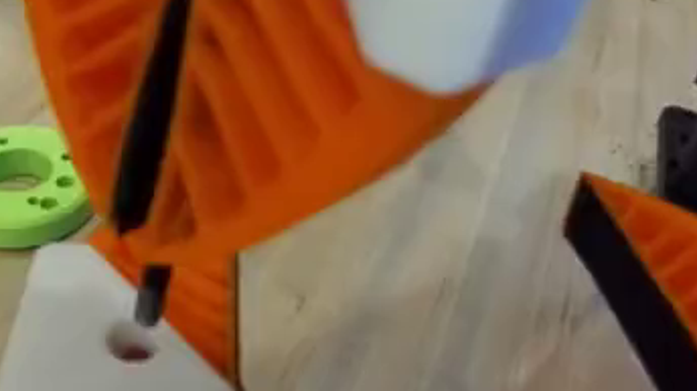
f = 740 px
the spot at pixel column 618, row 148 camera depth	55.5 centimetres
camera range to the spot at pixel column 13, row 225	35.4 centimetres
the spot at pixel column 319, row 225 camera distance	43.0 centimetres
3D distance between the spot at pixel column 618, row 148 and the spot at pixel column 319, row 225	24.5 centimetres
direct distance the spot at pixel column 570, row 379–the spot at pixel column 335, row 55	31.5 centimetres
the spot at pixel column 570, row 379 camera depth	38.1 centimetres
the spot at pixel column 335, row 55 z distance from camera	10.5 centimetres
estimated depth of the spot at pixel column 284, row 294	38.3 centimetres
